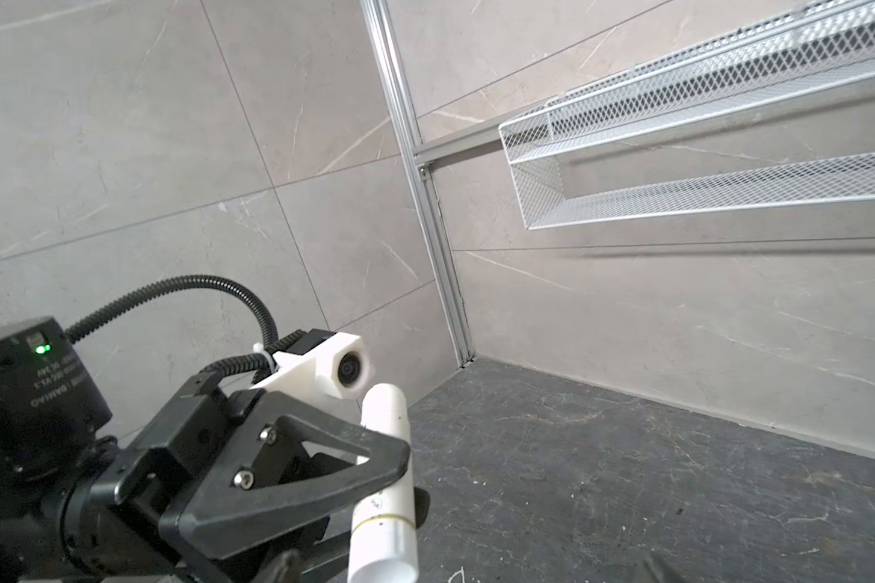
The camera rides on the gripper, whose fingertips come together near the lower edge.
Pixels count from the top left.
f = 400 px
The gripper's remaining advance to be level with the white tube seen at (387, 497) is 0.055 m.
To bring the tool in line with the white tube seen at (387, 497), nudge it left.
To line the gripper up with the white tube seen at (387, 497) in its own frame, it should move 0.031 m left and 0.036 m down.
